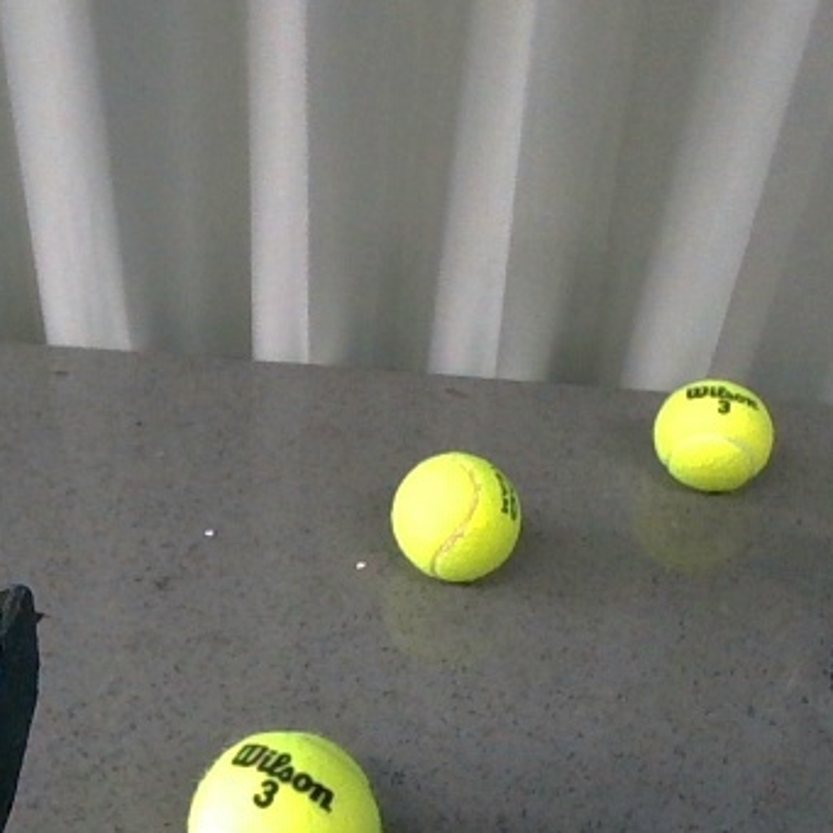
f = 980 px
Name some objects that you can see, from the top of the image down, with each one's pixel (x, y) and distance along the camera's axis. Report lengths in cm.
yellow tennis ball: [712, 433]; 57.9 cm
yellow tennis ball: [455, 516]; 49.1 cm

